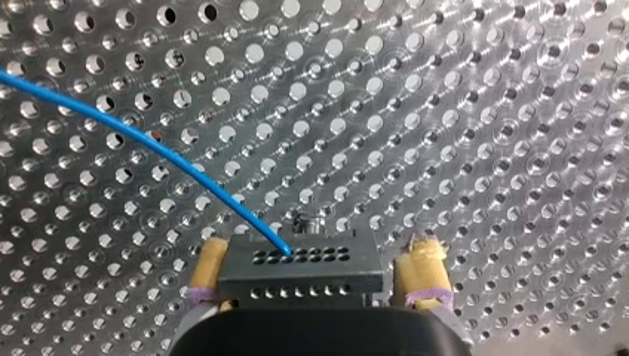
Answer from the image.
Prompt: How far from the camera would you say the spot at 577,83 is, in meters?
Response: 0.232 meters

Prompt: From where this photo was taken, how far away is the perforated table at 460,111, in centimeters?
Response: 23.7 centimeters

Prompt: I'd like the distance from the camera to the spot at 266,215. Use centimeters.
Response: 25.9 centimeters

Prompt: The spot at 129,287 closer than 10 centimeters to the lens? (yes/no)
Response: no

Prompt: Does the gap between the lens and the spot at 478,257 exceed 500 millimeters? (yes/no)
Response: no

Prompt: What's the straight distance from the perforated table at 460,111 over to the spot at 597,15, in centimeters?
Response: 7.8 centimeters

